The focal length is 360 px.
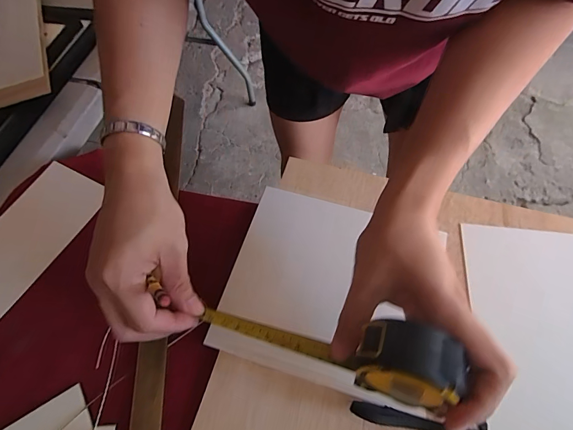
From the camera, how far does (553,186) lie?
128.1 centimetres

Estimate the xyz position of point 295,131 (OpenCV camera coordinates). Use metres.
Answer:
(0.015, -0.143, 0.611)

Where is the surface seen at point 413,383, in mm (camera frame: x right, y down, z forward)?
(74, 98, 207)

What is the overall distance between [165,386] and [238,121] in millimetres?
1291

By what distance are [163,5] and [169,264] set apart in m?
0.23

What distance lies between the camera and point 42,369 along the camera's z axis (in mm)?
314

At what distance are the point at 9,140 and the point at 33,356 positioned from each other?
12.04 inches

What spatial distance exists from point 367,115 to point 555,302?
119.5 cm

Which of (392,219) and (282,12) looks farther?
(282,12)

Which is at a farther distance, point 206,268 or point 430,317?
point 206,268

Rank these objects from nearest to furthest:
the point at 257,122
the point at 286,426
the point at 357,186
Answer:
the point at 286,426
the point at 357,186
the point at 257,122

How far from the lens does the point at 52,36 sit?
0.57 m

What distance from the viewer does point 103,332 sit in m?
0.33

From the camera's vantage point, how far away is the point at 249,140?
1.42 metres

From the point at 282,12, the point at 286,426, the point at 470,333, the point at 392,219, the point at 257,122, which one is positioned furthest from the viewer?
the point at 257,122

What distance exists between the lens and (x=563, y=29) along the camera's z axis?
0.870 feet

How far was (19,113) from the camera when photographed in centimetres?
48.9

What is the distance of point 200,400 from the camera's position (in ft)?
0.98

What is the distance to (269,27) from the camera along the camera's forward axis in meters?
0.36

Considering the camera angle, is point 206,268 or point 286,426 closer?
point 286,426

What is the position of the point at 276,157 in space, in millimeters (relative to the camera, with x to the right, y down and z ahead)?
(-37, -217, 1360)

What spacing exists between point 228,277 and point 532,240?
1.143 ft
